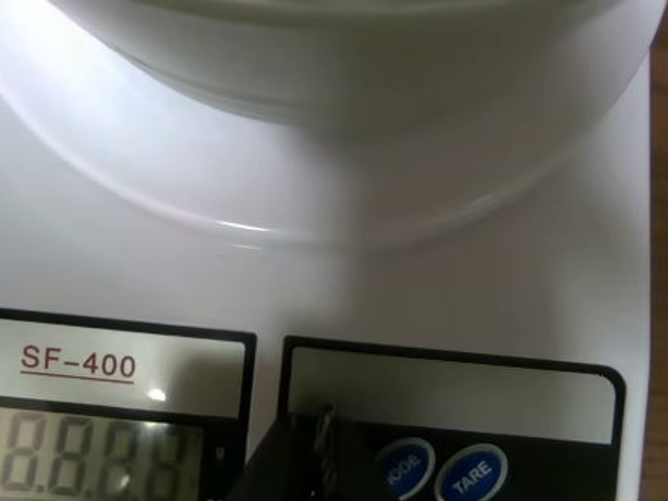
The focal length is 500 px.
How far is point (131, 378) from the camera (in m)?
0.10
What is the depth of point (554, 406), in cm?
9.7
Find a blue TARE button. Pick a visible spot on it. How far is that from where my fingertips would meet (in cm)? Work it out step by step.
Where the fingertips would meet: at (309, 447), depth: about 9.5 cm
Blue TARE button: at (472, 472), depth: about 9.6 cm
Ahead = object depth - fingertip depth = 9.6 - 9.5 = 0.1 cm
Right of the fingertips: about 3.2 cm
Down from the fingertips: about 0.6 cm
Straight-line distance = sqrt(ahead^2 + right^2 + down^2) = sqrt(0.1^2 + 3.2^2 + 0.6^2) = 3.3 cm
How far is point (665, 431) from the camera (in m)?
0.12
